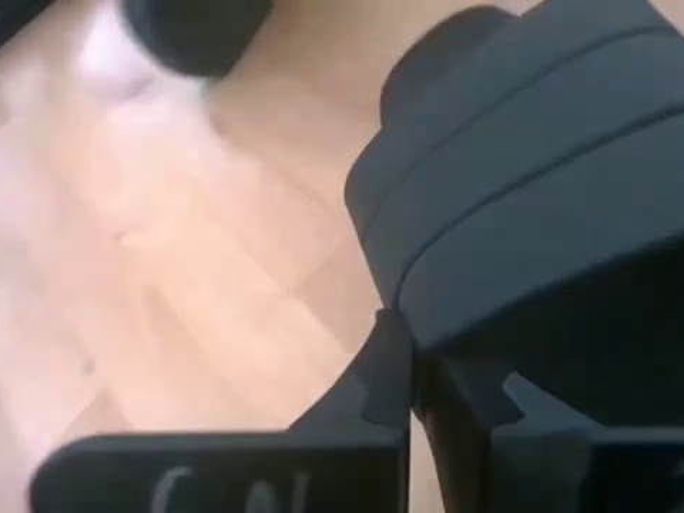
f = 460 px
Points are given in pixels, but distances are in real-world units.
The straight-line distance between pixel (262, 136) and pixel (10, 389) is 19.0 centimeters.
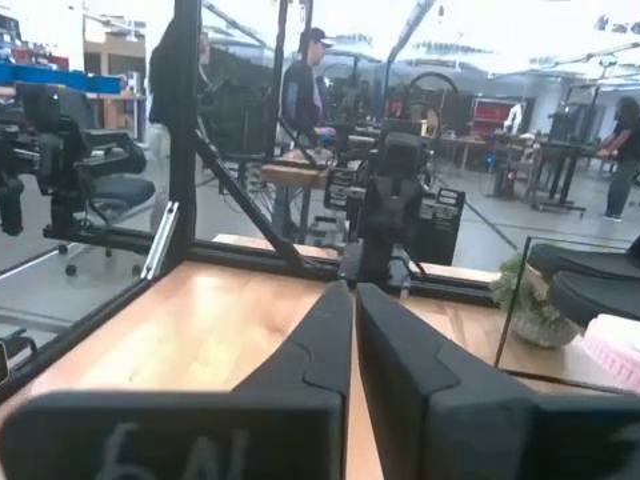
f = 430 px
The straight-line distance between pixel (566, 104) and pixel (238, 250) is 502.6 centimeters.
